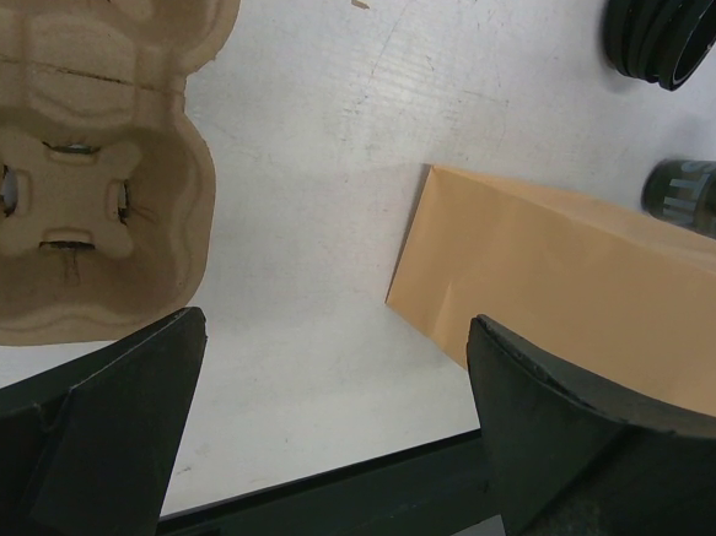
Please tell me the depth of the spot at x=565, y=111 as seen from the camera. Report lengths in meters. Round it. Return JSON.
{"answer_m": 0.41}
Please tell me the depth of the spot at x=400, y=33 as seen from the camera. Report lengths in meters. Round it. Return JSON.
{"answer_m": 0.30}
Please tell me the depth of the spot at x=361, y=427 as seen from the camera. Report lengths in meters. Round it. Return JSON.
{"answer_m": 0.41}
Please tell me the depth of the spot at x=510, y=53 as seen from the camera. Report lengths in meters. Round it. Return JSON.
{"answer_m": 0.35}
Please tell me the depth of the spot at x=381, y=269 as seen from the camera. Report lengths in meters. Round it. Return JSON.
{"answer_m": 0.36}
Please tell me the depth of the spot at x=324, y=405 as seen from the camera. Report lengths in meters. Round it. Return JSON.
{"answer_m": 0.38}
